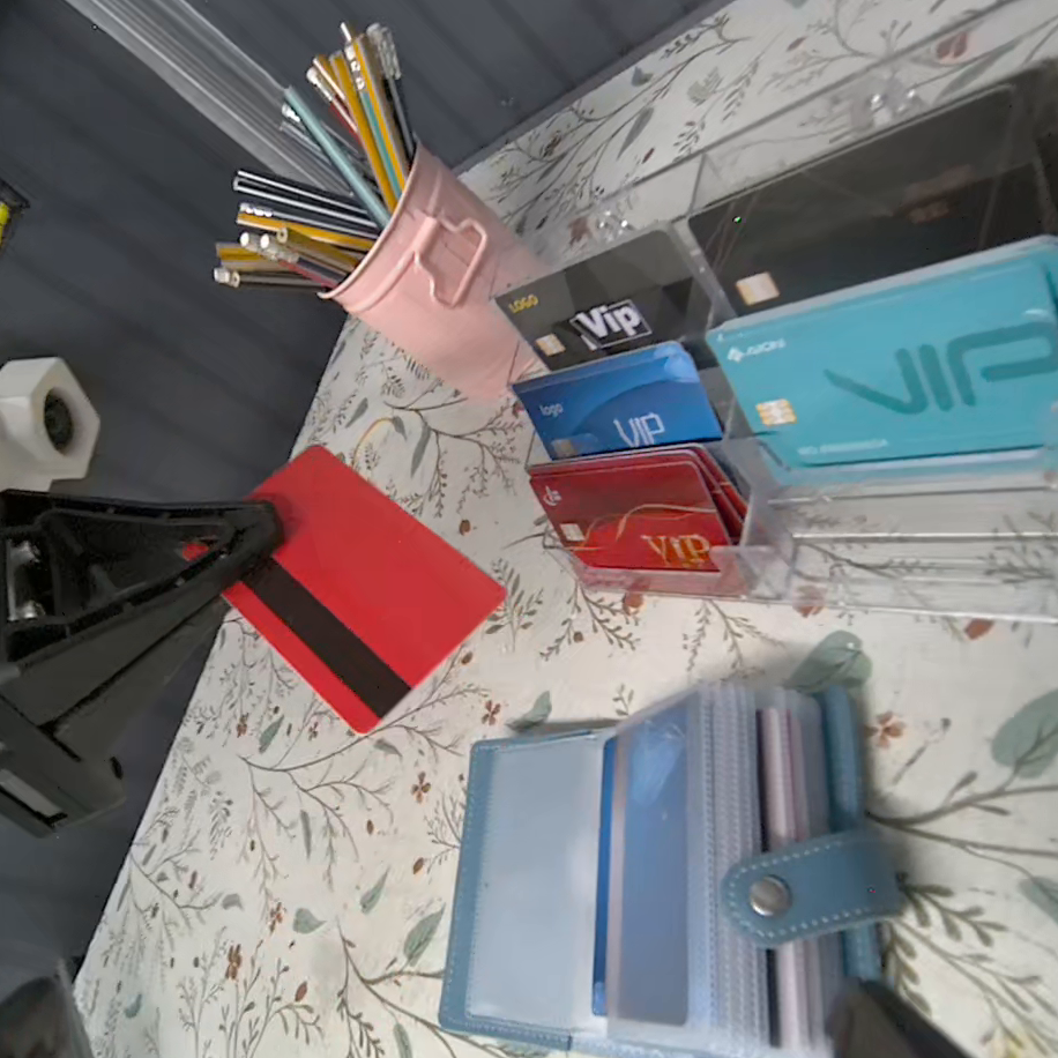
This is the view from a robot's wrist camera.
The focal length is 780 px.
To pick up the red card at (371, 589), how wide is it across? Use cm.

It's about 5 cm across.

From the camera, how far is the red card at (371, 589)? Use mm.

It's about 212 mm away.

